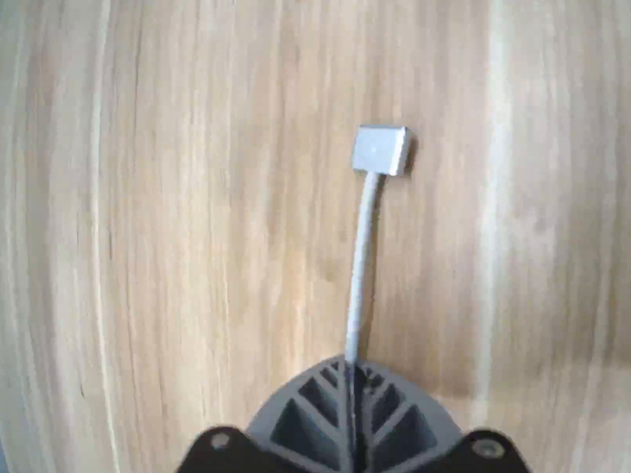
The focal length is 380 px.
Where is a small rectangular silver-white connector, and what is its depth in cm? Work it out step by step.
Pixel: (379, 145)
Opposite edges: (377, 173), (384, 125)
Span in the image = √((384 - 377)² + (173 - 125)²) = 49 px
True span ≈ 1.3 cm
Depth = focal length × true span / span in the image = 380 × 1.3 / 49 = 10.1 cm
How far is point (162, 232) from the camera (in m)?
0.163
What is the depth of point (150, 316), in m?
0.172
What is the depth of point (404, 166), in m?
0.108
